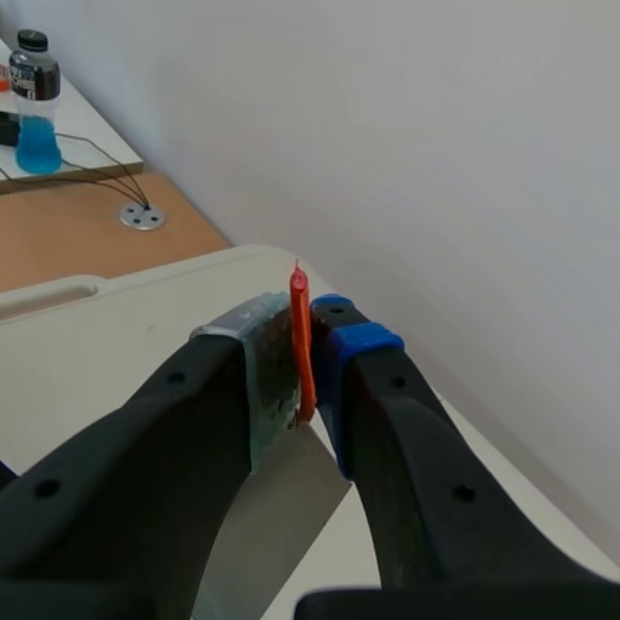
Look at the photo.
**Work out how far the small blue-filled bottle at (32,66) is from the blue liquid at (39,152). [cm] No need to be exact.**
16 cm

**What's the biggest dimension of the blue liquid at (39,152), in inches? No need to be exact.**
4 in

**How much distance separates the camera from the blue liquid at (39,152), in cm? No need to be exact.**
92 cm

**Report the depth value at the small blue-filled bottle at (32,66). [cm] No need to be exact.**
81 cm

